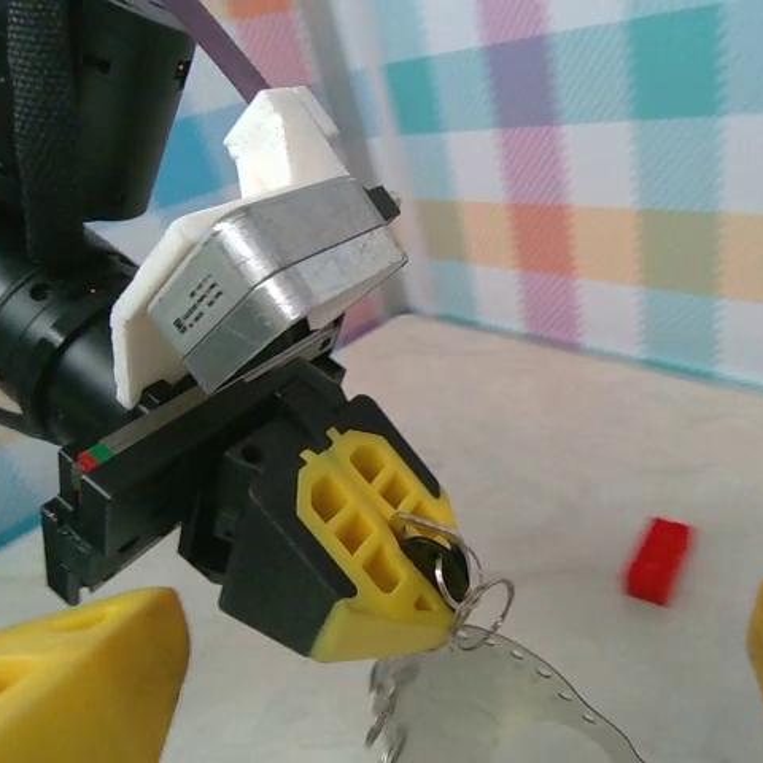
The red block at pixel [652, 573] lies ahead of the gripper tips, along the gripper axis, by 26.1 cm.
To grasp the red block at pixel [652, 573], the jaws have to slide right.
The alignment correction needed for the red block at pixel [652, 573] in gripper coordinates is 13.2 cm to the right and 23.5 cm down.
